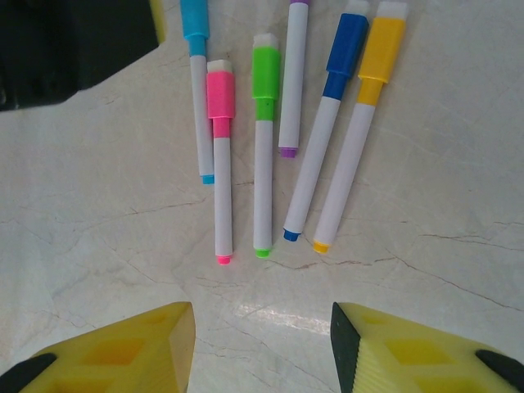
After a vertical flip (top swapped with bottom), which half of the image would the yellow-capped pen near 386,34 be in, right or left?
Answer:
Right
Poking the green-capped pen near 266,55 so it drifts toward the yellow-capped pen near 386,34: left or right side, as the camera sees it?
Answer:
Left
